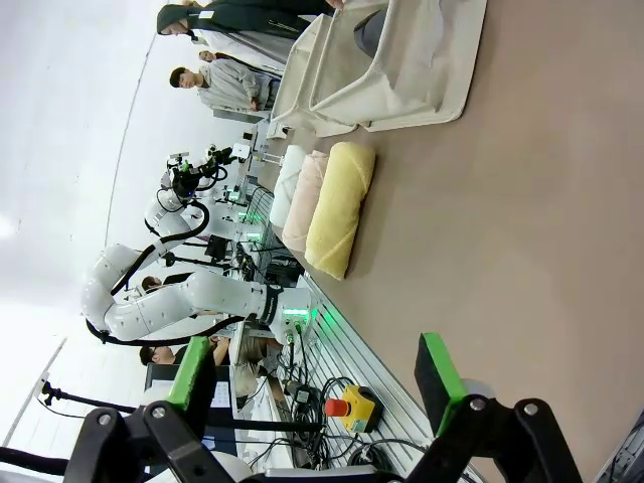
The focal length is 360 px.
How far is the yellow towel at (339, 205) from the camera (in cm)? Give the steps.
Physical size ≈ 21.0 cm
Edge pixels: (322, 269), (356, 144)
Size in pixels = √((356 - 322)² + (269 - 144)²) = 130 px
Depth = focal length × physical size / size in pixels = 360 × 21.0 / 130 = 58.2 cm
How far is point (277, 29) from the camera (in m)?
1.84
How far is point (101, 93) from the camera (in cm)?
400.5
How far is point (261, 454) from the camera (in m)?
1.14
